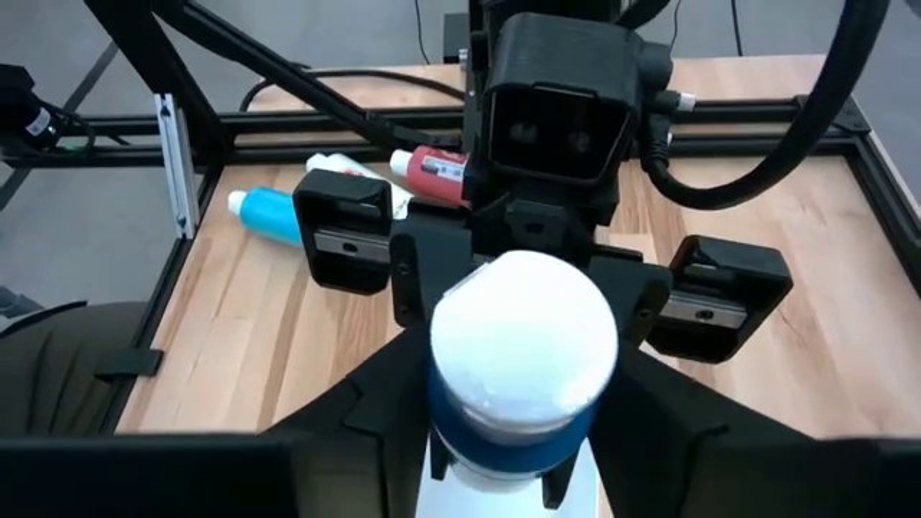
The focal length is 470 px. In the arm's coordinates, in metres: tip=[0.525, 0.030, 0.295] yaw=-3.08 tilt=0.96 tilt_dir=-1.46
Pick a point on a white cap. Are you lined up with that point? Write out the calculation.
White cap: pixel (525, 338)
Where the gripper would land if it went straight down: (501, 507)
Offset right in the image ≈ 0.001 m
Offset up in the image ≈ -0.017 m (as if seen from straight overhead; perspective puts the point's pixel above the landing spot)
Image right, in the arm's axes = (cos(yaw), sin(yaw)) = (cos(-3.08), sin(-3.08)) = (-0.998, -0.062)
Image up, in the arm's axes = (-sin(yaw), cos(yaw)) = (0.062, -0.998)
Move = offset right × image right + offset up × image up = 0.001 × (-0.998, -0.062) + (-0.017) × (0.062, -0.998) = (-0.002, 0.017) m
Goal = tip + move = (0.525, 0.030) + (-0.002, 0.017) = (0.523, 0.047) m
Distance to move = √((-0.002)² + 0.017²) = 0.017 m
Lined up (within 0.02 m)? 0.017 < 0.02, so yes
